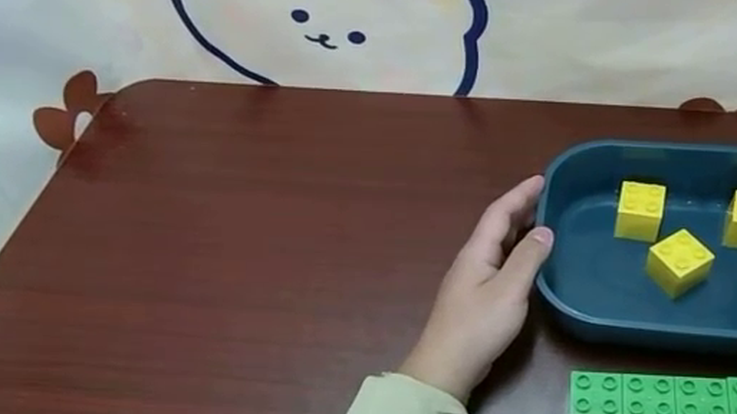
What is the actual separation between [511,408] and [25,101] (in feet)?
1.507

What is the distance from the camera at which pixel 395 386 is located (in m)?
0.395

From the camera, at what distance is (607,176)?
19.88 inches

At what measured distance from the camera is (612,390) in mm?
392

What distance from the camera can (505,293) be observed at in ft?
1.336

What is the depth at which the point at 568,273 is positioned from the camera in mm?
481

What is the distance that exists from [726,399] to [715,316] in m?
0.084

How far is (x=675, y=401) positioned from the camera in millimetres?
379

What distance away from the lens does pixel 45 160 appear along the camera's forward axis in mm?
641

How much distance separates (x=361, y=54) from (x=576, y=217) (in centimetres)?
24.9

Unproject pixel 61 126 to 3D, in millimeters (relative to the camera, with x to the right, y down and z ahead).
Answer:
(-256, -76, 657)

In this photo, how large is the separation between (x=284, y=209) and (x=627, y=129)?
0.303 m

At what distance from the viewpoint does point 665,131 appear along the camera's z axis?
1.843 ft

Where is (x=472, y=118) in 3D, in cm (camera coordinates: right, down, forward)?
(9.5, -9.0, 62.7)

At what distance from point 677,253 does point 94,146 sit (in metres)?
0.503

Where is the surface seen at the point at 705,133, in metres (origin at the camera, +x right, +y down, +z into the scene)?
(0.289, -0.072, 0.554)

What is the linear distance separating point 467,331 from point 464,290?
2.9 centimetres

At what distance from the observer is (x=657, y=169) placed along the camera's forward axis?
50.0cm
